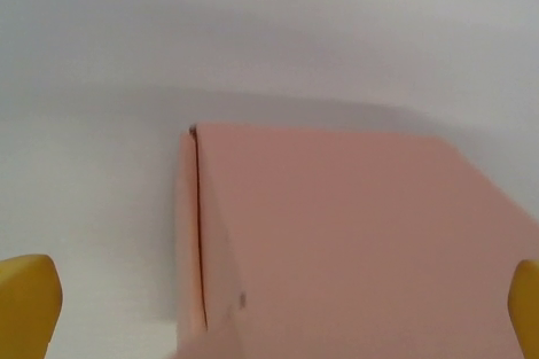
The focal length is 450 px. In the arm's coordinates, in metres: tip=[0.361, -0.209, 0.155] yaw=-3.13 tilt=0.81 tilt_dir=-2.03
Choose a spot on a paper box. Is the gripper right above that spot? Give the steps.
Paper box: pixel (358, 241)
Where the gripper would land: (172, 250)
Gap right in the picture ≈ 0.057 m
Gap up in the picture ≈ 0.005 m
Picture right, in the arm's axes = (cos(yaw), sin(yaw)) = (cos(-3.13), sin(-3.13)) = (-1.000, -0.012)
Picture up, in the arm's axes = (-sin(yaw), cos(yaw)) = (0.012, -1.000)
Move = gap right * picture right + gap up * picture up = 0.057 * (-1.000, -0.012) + 0.005 * (0.012, -1.000) = (-0.057, -0.006) m
New position = tip + move = (0.361, -0.209) + (-0.057, -0.006) = (0.304, -0.215) m
Length of the move = sqrt((-0.057)^2 + (-0.006)^2) = 0.057 m
Lined up (within 0.02 m)? 0.057 >= 0.02, so no
